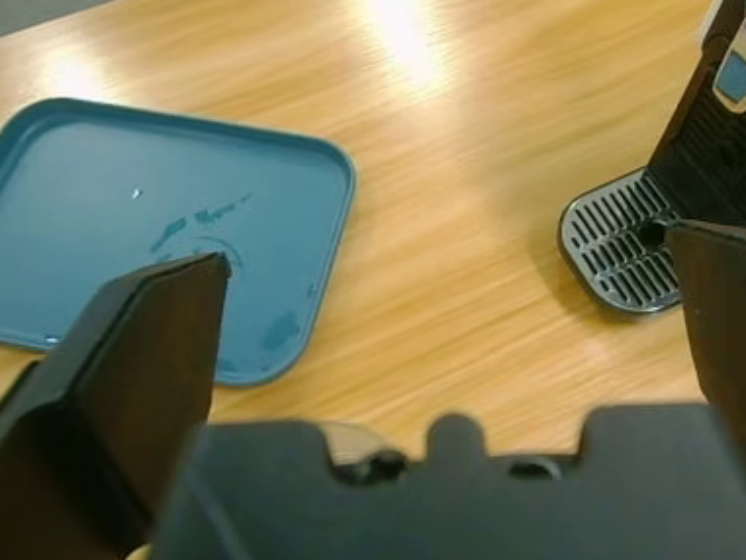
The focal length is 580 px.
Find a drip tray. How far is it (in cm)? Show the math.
Location: (615, 222)
Edge pixels: (598, 187), (659, 310)
Size in pixels = sqrt((659 - 598)^2 + (310 - 187)^2) = 137 px
Physical size ≈ 8.2 cm
Depth = focal length * physical size / size in pixels = 580 * 8.2 / 137 = 34.7 cm
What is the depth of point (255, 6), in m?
0.445
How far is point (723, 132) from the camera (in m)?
0.283
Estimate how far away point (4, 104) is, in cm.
40.5
